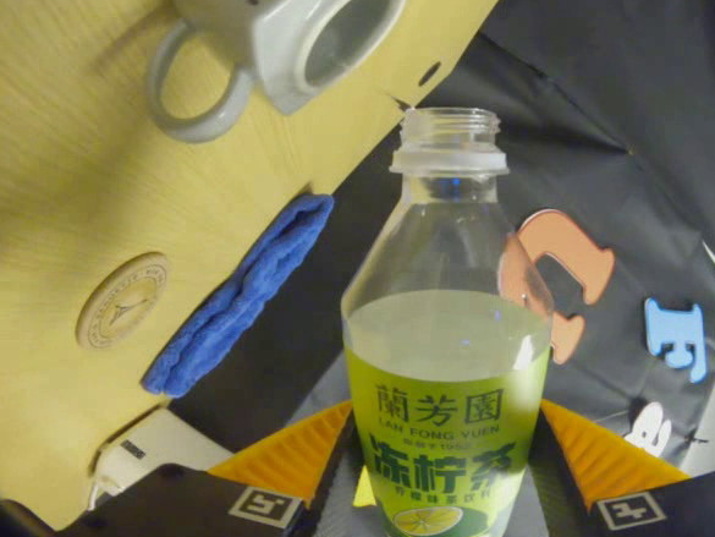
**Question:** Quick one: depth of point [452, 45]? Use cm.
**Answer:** about 57.1 centimeters

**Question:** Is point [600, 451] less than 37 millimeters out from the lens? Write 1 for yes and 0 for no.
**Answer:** 0

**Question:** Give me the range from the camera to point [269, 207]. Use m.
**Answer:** about 0.468 meters

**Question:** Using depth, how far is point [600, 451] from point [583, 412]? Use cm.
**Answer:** about 88.7 centimeters

